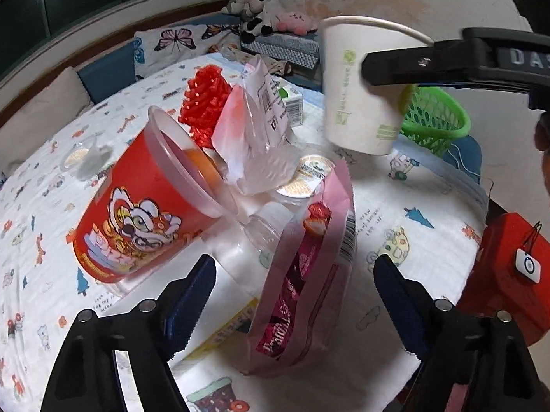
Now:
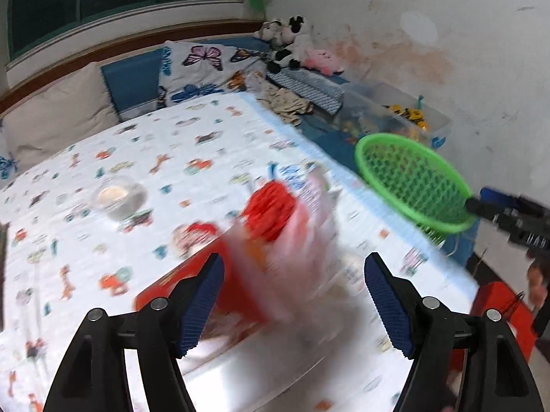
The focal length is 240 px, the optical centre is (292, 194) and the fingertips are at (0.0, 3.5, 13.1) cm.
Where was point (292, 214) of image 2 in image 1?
[228, 97]
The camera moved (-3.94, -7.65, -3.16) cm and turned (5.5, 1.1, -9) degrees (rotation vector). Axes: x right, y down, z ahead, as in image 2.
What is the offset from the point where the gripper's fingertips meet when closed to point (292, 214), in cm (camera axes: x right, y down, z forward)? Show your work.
In image 1: (228, 97)
Lens distortion: too large to triangulate
Depth ~ 18.3 cm
Right of the camera = (x - centre x) * depth / focal length = (292 - 292) * 18.3 / 240 = 0.0 cm
Down from the camera = (y - centre y) * depth / focal length = (214 - 194) * 18.3 / 240 = 1.5 cm
Offset = (right, down, depth) - fingertips = (0.0, 1.5, 18.3) - (0.0, 3.5, 13.1) = (0.0, -2.0, 5.2) cm
Between the fingers? no
